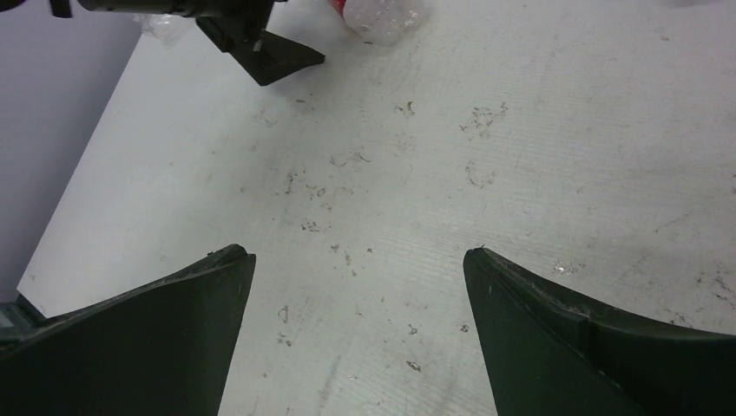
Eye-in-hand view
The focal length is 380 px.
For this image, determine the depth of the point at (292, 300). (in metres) 0.324 m
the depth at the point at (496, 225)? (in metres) 0.266 m
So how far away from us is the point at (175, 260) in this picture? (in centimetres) 40.8 cm
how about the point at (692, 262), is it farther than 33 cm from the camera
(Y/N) N
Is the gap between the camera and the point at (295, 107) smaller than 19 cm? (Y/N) N
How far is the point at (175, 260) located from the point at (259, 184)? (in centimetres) 12.9 cm
